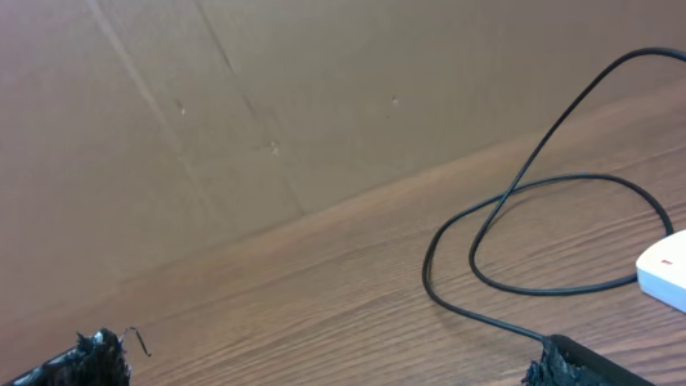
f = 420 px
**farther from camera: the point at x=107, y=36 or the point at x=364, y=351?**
The point at x=107, y=36.

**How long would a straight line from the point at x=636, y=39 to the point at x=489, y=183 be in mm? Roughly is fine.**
268 mm.

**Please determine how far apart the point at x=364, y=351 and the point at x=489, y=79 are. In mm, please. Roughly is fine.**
402 mm.

